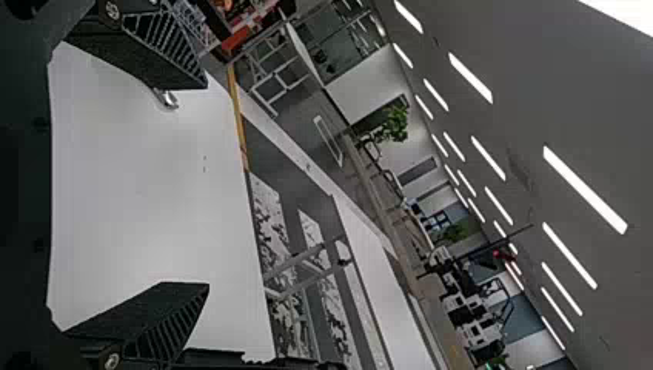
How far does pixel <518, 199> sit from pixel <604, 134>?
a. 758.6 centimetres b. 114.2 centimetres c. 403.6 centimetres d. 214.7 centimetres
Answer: c
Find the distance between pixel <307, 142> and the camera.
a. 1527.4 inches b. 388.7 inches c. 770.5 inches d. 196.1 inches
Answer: d
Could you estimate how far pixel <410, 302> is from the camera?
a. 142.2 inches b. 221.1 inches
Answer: b
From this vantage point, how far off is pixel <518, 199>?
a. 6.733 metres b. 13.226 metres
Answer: a
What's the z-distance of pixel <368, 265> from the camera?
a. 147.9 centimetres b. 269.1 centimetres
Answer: a
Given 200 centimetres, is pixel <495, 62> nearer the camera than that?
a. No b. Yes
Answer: a
